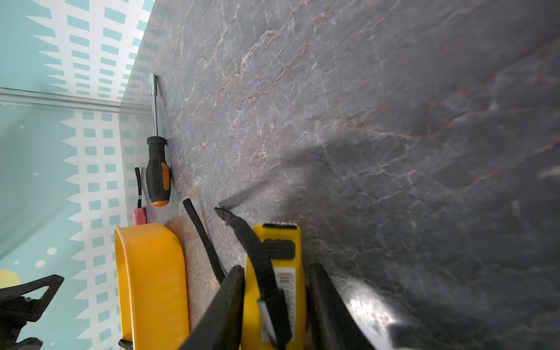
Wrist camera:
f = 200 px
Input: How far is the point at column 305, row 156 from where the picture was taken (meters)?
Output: 0.115 m
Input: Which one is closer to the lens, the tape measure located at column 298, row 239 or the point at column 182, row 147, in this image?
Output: the tape measure located at column 298, row 239
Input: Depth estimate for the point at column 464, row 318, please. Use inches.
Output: 2.7 in
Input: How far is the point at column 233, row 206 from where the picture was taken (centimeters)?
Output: 17.7 cm
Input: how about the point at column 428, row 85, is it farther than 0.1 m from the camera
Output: nope
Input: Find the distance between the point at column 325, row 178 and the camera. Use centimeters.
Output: 10.6 cm
